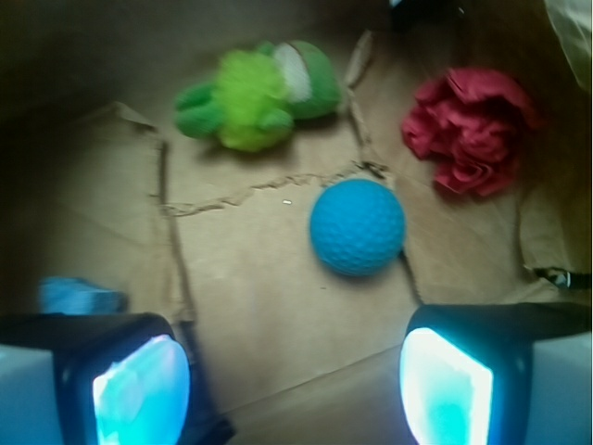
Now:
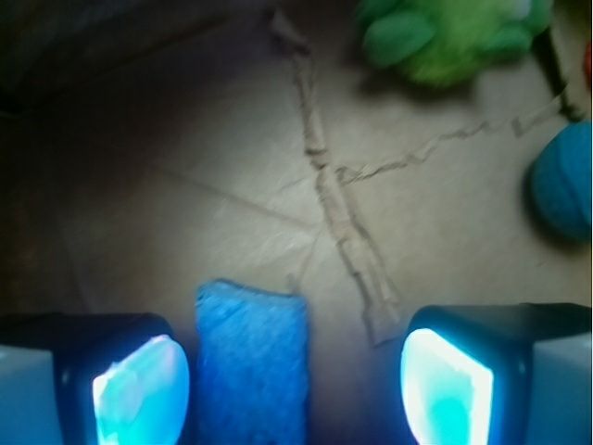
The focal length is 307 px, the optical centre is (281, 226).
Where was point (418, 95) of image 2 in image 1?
[242, 157]
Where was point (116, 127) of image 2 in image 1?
[31, 172]
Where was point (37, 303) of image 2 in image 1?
out of view
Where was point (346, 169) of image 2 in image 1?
[173, 208]
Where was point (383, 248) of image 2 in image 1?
[194, 266]
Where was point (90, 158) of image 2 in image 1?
[12, 192]
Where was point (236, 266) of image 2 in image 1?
[88, 270]
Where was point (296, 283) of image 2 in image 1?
[126, 285]
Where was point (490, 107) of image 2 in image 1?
[300, 165]
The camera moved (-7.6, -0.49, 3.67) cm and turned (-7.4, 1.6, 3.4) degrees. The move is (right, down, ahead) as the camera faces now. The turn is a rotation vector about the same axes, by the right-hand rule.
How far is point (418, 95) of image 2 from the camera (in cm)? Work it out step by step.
Match in image 1: (242, 157)
Lens distortion: small
Without the rotation = (242, 157) rotated by (7.4, -1.6, -3.4) degrees = (226, 116)
Parallax in x = 226 - 418 = -192 px
Pixels from centre = 226 - 281 = -55 px
Depth = (focal length * move right - pixels from centre * move ahead) / parallax = (307 * (-7.6) - (-55) * 3.67) / (-192) = (-2333.2 - (-201.85)) / (-192) = -2131.35 / (-192) = 11.1 cm
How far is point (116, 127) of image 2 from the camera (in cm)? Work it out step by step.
Match in image 1: (31, 172)
Lens distortion: too large to triangulate
Depth ~ 9.9 cm
